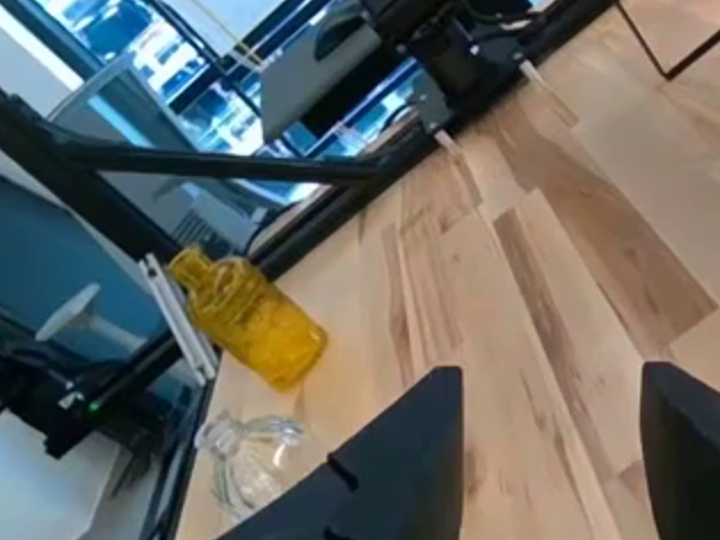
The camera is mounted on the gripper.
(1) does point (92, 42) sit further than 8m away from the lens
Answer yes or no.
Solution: no
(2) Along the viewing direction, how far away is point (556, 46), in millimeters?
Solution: It's about 722mm away.
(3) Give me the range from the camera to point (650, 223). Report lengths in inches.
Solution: About 16.2in.
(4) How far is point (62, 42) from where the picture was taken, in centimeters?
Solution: 360.2cm, roughly.
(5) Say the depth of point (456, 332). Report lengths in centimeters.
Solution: About 48.4cm from the camera.
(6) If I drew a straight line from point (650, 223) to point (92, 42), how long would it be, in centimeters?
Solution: My estimate is 364.2cm.
